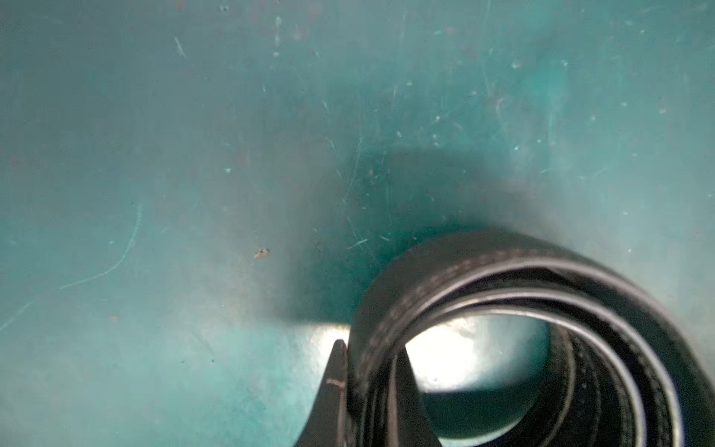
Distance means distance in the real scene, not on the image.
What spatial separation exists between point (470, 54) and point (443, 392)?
13.1 cm

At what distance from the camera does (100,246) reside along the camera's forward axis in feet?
0.36

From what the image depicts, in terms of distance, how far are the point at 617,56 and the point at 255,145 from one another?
133 millimetres

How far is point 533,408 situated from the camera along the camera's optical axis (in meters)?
0.11

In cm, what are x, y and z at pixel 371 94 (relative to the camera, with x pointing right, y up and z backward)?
(0.6, 4.3, -9.2)

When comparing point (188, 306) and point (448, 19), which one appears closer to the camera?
point (448, 19)

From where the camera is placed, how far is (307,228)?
0.10 metres

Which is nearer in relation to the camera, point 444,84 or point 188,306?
point 444,84

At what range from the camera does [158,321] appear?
0.11 m

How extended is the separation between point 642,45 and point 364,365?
0.14m

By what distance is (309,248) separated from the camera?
104mm

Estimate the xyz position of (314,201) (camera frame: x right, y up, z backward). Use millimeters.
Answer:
(-16, 6, -100)

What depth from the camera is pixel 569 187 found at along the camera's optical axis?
0.09 m

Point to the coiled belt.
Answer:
[503, 268]

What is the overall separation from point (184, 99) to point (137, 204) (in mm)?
46

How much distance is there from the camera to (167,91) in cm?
9.6

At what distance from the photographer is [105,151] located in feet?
0.33
